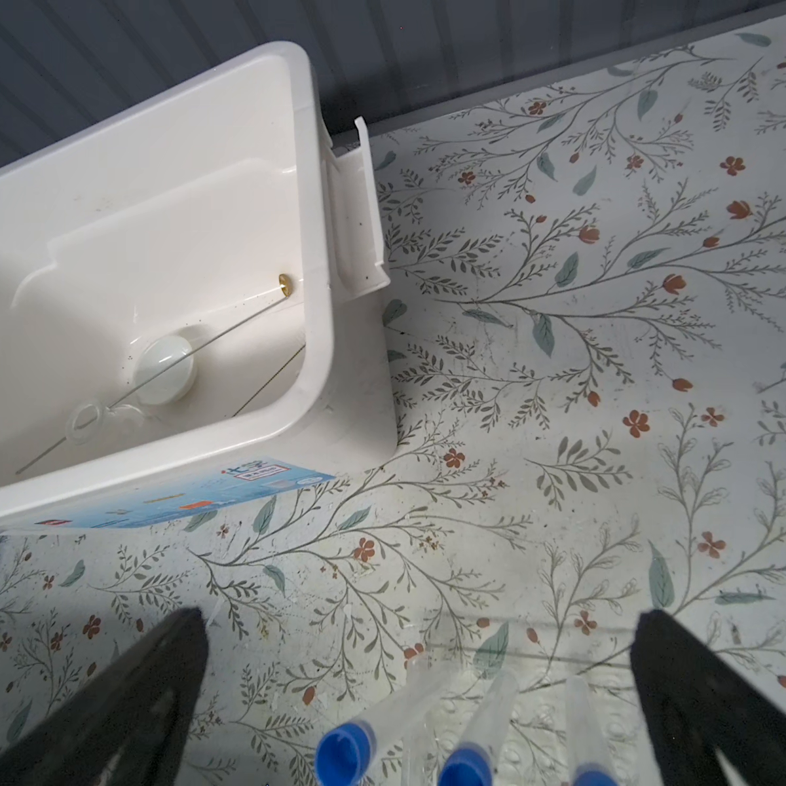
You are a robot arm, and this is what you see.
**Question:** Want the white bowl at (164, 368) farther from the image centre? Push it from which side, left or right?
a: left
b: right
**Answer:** b: right

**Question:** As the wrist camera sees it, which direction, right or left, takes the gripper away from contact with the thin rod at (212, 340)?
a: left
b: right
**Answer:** b: right

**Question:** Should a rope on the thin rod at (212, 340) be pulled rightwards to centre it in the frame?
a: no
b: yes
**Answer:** b: yes

